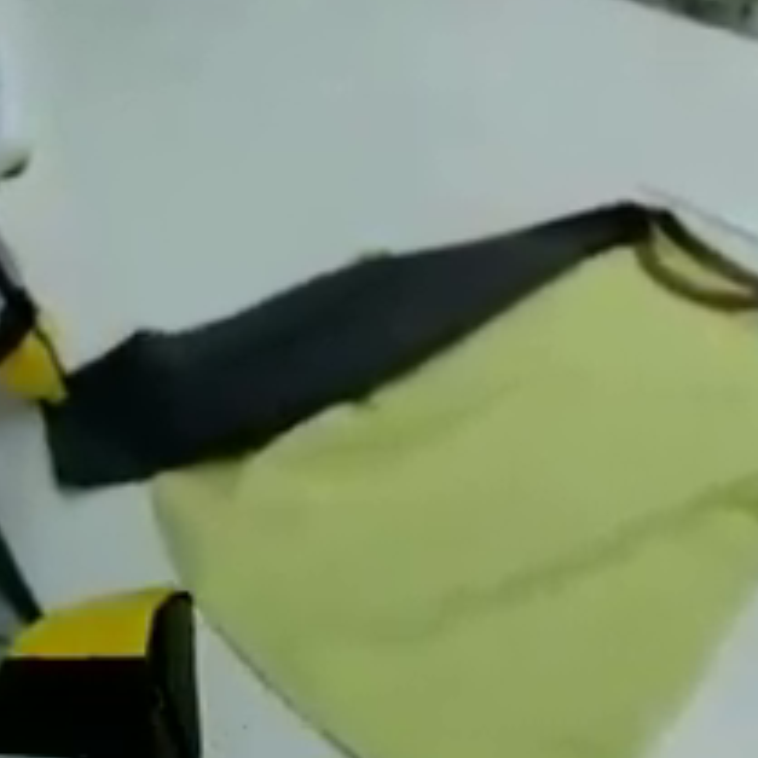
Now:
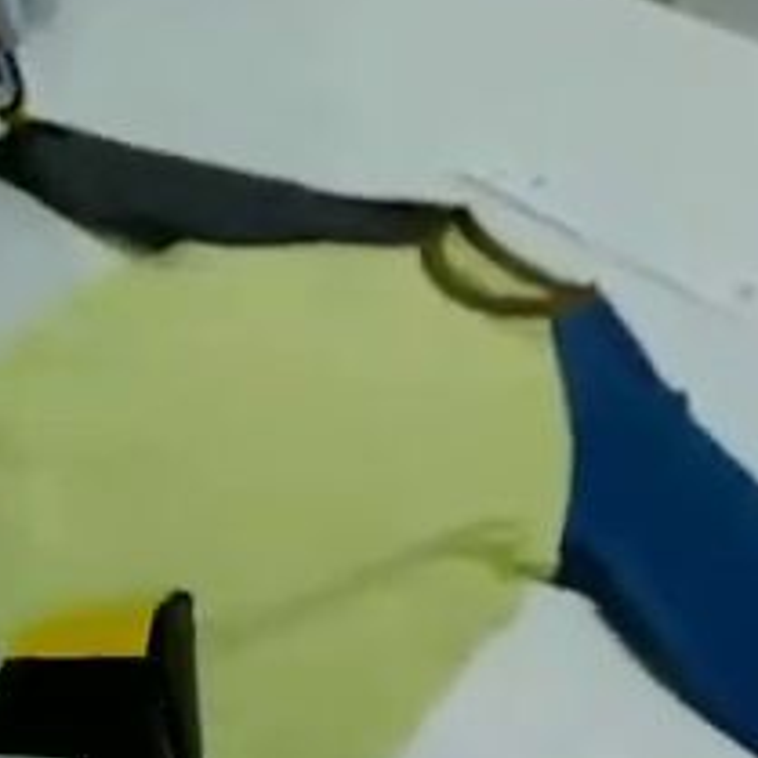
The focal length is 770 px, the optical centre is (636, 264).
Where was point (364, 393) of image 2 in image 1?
[609, 372]
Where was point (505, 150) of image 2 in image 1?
[678, 171]
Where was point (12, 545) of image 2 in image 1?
[256, 514]
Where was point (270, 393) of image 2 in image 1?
[518, 371]
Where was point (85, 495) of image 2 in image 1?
[337, 463]
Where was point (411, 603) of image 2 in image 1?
[695, 551]
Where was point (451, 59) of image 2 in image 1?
[603, 90]
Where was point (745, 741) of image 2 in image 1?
out of view
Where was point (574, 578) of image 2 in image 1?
out of view
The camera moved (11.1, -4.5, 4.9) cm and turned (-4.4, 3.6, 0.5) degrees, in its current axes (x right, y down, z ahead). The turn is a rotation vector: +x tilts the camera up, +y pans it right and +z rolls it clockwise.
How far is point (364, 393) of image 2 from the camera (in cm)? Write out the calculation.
Match in image 1: (609, 372)
Lens distortion: too large to triangulate
Estimated depth ≈ 42.0 cm
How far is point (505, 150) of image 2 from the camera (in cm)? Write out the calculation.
Match in image 1: (678, 171)
Lens distortion: small
Corrected for the turn = (678, 171) rotated by (4.4, -3.6, -0.5) degrees = (629, 110)
Parallax in x = 629 - 505 = 124 px
Pixels from centre = 629 - 636 = -7 px
Depth = (focal length · move right - pixels from centre · move ahead) / parallax = (770 · 11.1 - (-7) · 4.9) / 124 = (8547 - (-34.3)) / 124 = 8581.3 / 124 = 69.2 cm
